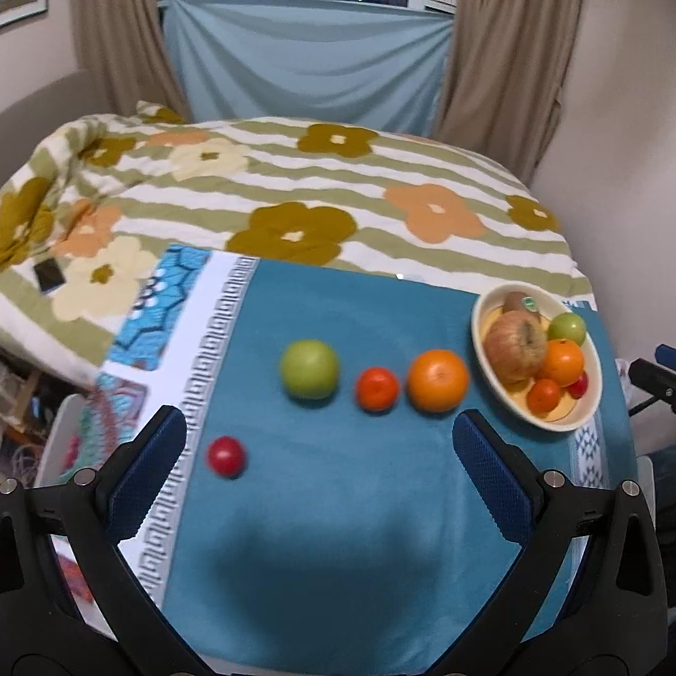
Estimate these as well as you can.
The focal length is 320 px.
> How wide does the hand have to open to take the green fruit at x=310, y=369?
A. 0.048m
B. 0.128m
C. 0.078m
A
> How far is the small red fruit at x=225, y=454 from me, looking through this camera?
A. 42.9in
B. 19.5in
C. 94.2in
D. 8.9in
D
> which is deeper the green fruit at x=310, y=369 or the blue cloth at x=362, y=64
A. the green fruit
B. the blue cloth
B
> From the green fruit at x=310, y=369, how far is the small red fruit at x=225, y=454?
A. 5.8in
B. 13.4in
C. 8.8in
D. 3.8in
D
